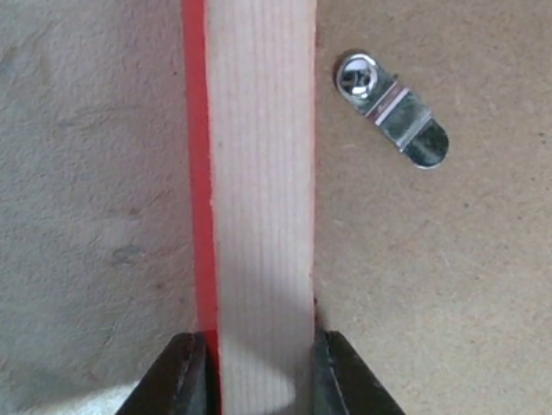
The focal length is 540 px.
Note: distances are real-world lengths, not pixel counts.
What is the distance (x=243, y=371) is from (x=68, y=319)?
34mm

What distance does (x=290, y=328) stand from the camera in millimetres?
82

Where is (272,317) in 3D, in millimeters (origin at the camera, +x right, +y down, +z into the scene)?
(-1, 16, 80)

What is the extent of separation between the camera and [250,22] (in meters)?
0.068

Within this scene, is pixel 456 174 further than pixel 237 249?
Yes

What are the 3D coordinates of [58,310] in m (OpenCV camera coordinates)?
(-0.037, 0.018, 0.093)

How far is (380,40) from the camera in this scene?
8.6 cm

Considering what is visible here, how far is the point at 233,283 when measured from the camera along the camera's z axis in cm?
7.7

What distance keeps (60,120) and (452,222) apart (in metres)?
0.070

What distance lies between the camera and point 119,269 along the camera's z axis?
0.094 m

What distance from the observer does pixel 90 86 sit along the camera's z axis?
0.084 meters

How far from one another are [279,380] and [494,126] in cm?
5.7

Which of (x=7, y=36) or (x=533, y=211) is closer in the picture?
(x=7, y=36)

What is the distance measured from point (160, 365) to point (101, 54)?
1.89 inches

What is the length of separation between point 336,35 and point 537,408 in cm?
9.2

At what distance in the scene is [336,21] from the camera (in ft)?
0.273

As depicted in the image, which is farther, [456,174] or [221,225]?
[456,174]

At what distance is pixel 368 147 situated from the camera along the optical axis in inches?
3.59

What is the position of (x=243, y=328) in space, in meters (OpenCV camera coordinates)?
(-0.005, 0.017, 0.079)

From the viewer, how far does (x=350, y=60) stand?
0.281ft

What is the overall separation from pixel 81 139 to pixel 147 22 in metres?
0.021
